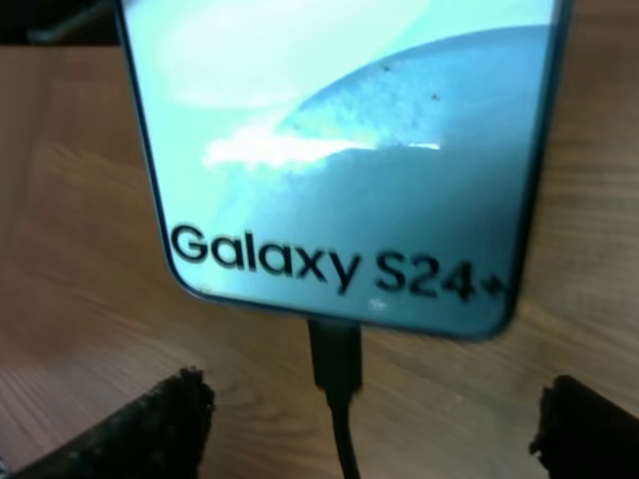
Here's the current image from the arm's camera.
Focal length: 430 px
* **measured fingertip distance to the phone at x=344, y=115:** 6.0 centimeters.
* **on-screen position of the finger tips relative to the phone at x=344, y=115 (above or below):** Below.
